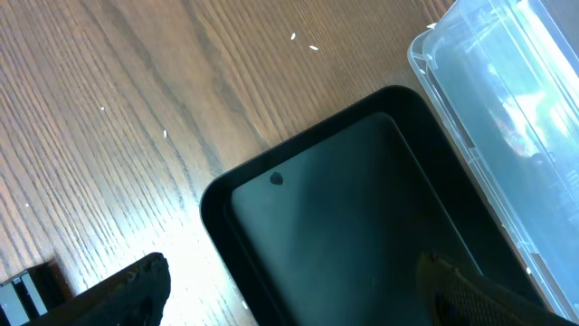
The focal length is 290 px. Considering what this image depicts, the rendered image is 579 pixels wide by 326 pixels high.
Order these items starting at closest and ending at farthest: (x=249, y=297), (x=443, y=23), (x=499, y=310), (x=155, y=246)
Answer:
(x=499, y=310), (x=249, y=297), (x=155, y=246), (x=443, y=23)

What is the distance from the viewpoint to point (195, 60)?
0.261 m

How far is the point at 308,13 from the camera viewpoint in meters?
0.272

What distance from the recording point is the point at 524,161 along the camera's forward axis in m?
0.266

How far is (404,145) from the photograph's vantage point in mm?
261

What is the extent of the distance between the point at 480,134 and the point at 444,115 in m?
0.037

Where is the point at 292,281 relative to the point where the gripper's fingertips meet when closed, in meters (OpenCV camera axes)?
(0.002, 0.064, 0.151)

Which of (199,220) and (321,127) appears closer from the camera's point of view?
(321,127)

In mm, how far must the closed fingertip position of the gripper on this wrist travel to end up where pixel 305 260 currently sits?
161

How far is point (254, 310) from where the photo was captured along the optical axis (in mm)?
223

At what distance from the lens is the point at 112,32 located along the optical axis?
0.259m

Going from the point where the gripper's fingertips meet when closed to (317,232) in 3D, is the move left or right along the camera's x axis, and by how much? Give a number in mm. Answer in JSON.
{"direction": "right", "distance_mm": 23}

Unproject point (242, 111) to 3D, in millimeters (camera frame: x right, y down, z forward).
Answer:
(-44, -46, 259)

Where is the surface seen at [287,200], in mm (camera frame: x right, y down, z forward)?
(-4, 31, 251)

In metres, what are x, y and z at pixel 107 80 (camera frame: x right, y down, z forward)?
(-0.161, -0.073, 0.255)

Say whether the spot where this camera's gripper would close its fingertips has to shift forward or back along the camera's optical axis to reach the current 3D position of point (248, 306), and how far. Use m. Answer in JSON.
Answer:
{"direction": "forward", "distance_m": 0.122}

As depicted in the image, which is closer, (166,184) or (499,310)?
(499,310)

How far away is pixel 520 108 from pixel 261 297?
0.288 m

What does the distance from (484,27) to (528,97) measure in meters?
0.077

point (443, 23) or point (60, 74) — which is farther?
point (443, 23)

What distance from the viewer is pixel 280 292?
0.245 metres

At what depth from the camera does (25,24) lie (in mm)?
255

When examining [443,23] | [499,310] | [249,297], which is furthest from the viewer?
[443,23]

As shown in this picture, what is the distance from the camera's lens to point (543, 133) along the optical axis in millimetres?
269

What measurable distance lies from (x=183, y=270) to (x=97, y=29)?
0.224m

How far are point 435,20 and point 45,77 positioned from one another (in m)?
0.358

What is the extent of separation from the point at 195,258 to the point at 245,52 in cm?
18.4
